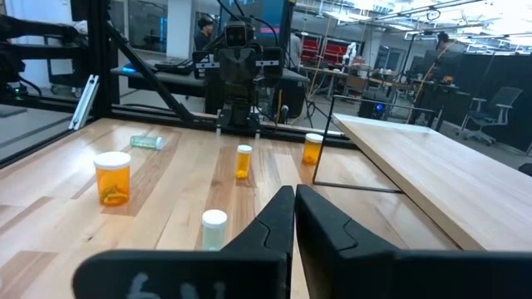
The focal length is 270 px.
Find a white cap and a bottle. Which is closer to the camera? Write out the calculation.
White cap: pixel (111, 160), depth ≈ 36.0 cm
Bottle: pixel (141, 141), depth ≈ 57.9 cm
Compare the depths: 36.0 < 57.9
Closer to the camera: white cap
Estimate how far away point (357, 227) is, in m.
0.069
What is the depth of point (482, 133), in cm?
456.5
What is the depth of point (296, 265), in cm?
32.9
